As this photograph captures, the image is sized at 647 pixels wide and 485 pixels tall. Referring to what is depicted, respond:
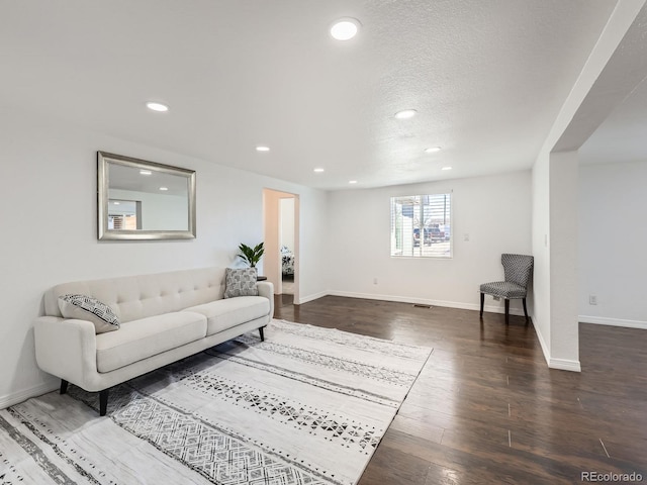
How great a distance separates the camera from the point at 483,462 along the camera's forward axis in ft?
5.65

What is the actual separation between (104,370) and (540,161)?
15.5ft

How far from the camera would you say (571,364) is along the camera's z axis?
9.36 ft

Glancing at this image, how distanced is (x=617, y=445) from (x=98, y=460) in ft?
10.2

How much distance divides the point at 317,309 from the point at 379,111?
3.73 m

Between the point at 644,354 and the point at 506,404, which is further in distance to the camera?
the point at 644,354

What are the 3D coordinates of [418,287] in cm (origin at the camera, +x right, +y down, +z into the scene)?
(181, 86, 577)

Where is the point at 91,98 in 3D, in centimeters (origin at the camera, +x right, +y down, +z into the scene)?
(-165, -103, 215)

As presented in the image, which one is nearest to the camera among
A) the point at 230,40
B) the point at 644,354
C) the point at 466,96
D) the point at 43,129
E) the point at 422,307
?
the point at 230,40

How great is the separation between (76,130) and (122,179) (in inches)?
21.4

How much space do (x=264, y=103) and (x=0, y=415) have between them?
118 inches

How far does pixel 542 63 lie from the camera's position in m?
1.69

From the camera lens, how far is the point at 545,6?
127 centimetres

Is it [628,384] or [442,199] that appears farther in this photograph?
[442,199]

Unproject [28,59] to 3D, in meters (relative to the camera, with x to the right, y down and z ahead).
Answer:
(-1.63, -1.01, 1.66)

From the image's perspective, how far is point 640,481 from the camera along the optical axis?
1.58 metres

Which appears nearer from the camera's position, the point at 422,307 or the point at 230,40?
the point at 230,40

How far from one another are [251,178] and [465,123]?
309 centimetres

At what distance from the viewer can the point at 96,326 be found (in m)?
2.40

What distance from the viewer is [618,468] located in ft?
5.48

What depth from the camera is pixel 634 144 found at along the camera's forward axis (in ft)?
10.9

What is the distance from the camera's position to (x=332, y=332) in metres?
4.02

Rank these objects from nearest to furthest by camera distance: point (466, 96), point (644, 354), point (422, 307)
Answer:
point (466, 96)
point (644, 354)
point (422, 307)
